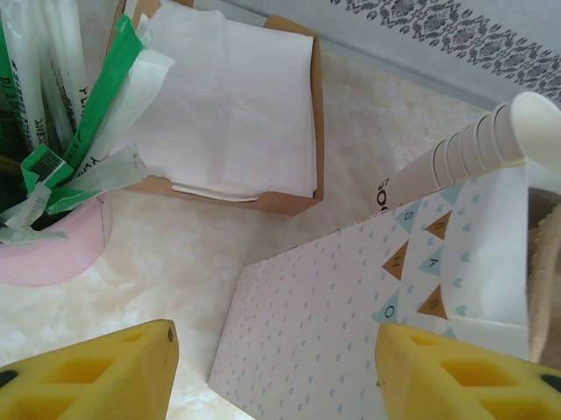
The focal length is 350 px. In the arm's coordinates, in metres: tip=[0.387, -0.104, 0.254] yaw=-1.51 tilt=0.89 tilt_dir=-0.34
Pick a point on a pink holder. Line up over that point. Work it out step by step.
Pink holder: at (53, 249)
Spot straight below the gripper: (155, 335)
Gap right in the picture: about -0.074 m
Gap up in the picture: about 0.043 m
Picture right, in the arm's axes = (cos(yaw), sin(yaw)) = (cos(-1.51), sin(-1.51)) = (0.061, -0.998)
Picture up, in the arm's axes = (-sin(yaw), cos(yaw)) = (0.998, 0.061)
Move = gap right * picture right + gap up * picture up = -0.074 * (0.061, -0.998) + 0.043 * (0.998, 0.061) = (0.038, 0.076) m
Goal = tip + move = (0.387, -0.104) + (0.038, 0.076) = (0.425, -0.028) m
Distance to move = sqrt(0.038^2 + 0.076^2) = 0.085 m
Lined up to begin with (within 0.02 m)? 0.085 >= 0.02, so no
